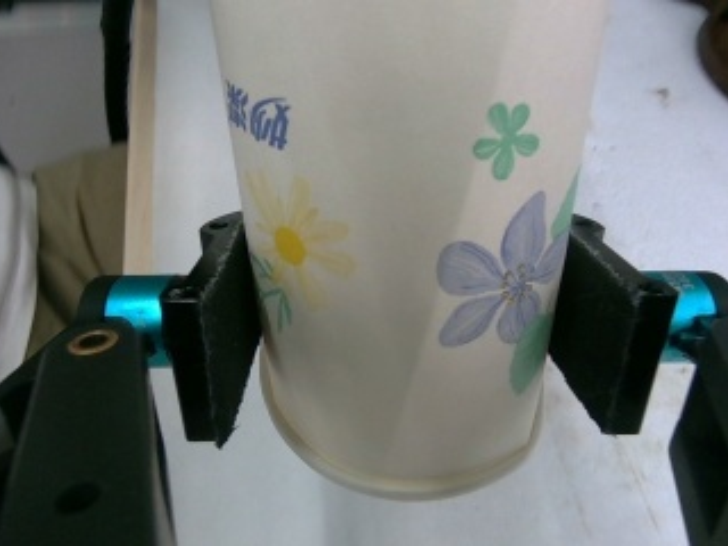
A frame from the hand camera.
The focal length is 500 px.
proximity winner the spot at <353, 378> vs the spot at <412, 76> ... the spot at <412, 76>
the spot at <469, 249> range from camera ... 0.075 m
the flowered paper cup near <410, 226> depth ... 0.072 m
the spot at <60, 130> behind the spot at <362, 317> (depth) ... 0.982 m
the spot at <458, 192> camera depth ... 0.070 m
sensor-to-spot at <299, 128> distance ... 0.070 m
